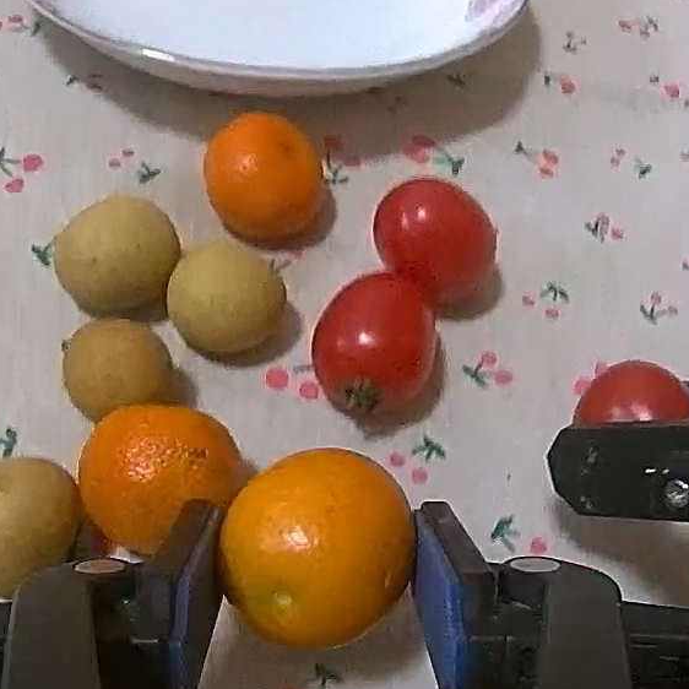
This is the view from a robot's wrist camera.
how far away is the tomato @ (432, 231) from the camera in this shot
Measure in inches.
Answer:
8.8 in
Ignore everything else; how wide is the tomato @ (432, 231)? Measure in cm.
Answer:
3.4 cm
